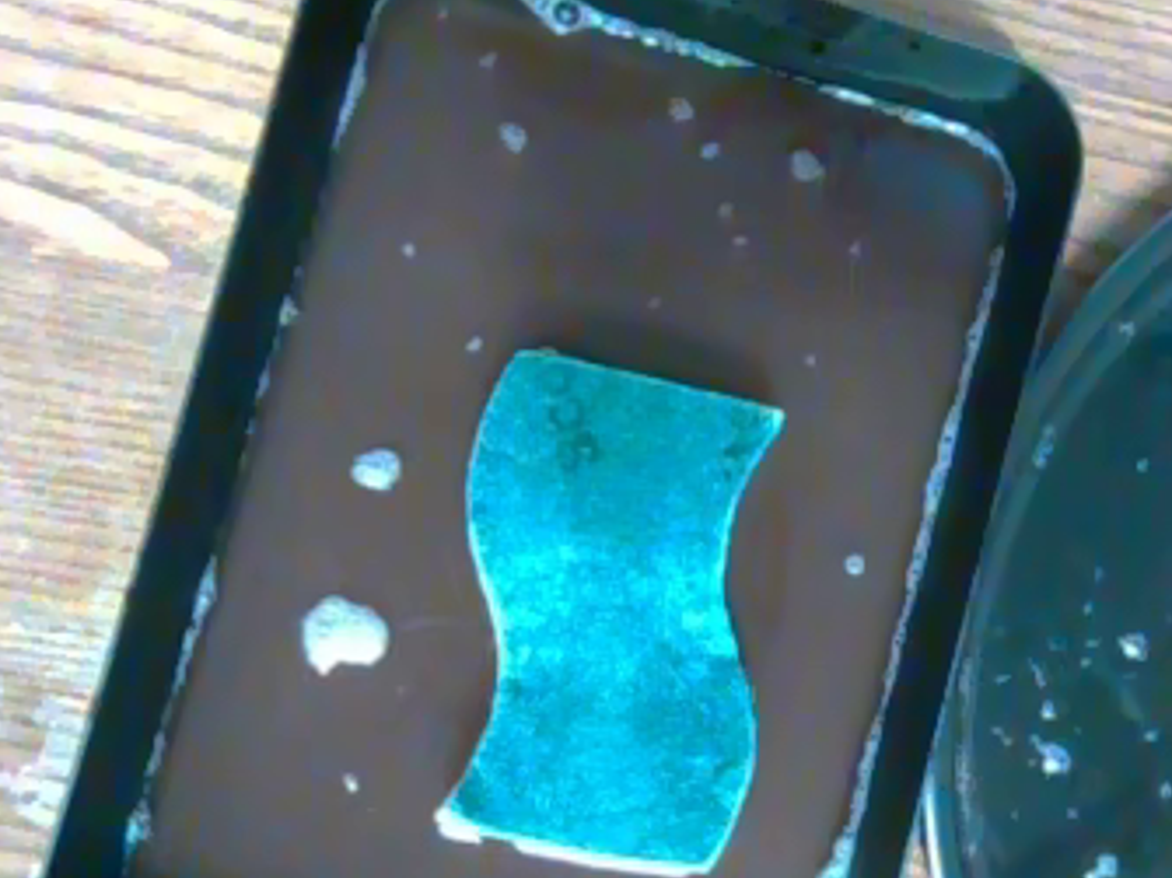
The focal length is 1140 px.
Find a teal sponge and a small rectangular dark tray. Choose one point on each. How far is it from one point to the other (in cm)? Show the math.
Teal sponge: pixel (606, 613), depth ≈ 28.1 cm
Small rectangular dark tray: pixel (253, 561), depth ≈ 28.1 cm
Difference in the image plane ≈ 8.9 cm
Depth difference = 28.1 - 28.1 = 0.0 cm
Distance = √(difference in the image plane² + depth difference²) = √(8.9² + 0.0²) = 8.9 cm
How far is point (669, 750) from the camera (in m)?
0.285
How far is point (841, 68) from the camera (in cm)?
29.3
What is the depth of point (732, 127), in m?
0.297
